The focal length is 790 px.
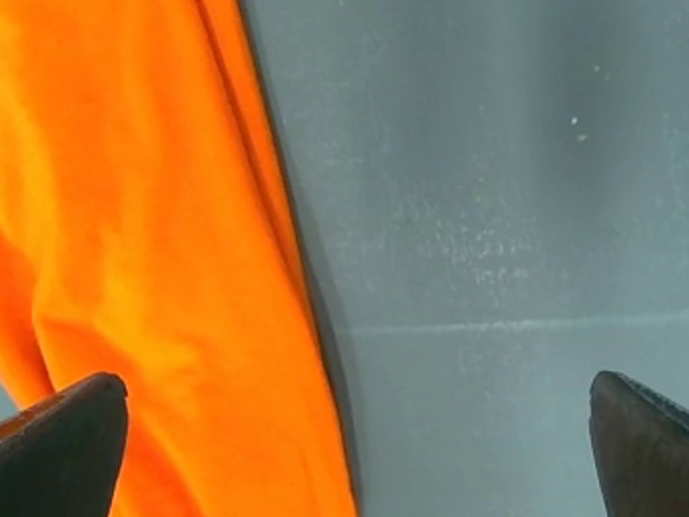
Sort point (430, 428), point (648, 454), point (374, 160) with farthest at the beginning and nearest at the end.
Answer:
1. point (430, 428)
2. point (374, 160)
3. point (648, 454)

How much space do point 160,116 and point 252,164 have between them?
0.103ft

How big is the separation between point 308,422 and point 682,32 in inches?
6.44

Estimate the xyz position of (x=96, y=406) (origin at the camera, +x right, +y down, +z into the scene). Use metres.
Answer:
(-0.042, 0.025, 0.135)

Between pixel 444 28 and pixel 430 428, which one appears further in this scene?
pixel 430 428

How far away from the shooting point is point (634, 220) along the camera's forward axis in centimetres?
22.2

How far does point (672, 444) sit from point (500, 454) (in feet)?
0.512

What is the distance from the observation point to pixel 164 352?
0.871 ft

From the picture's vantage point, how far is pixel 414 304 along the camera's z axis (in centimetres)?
25.1

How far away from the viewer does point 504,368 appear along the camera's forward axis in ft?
0.815

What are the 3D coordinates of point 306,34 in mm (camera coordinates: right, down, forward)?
(-11, -66, 234)

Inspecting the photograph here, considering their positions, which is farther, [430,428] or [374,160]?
[430,428]

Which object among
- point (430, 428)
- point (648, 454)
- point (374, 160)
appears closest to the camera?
point (648, 454)

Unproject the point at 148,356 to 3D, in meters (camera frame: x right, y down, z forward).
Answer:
(-0.066, 0.033, 0.268)

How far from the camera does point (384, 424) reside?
0.269 metres

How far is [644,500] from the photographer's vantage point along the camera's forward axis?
0.390ft

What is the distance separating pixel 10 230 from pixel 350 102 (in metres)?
0.127

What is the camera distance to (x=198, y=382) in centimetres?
26.5

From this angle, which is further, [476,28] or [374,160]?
[374,160]

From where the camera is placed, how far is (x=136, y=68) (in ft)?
0.790

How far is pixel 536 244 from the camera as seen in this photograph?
232mm

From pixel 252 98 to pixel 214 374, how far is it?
0.091m

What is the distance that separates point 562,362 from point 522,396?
0.018m
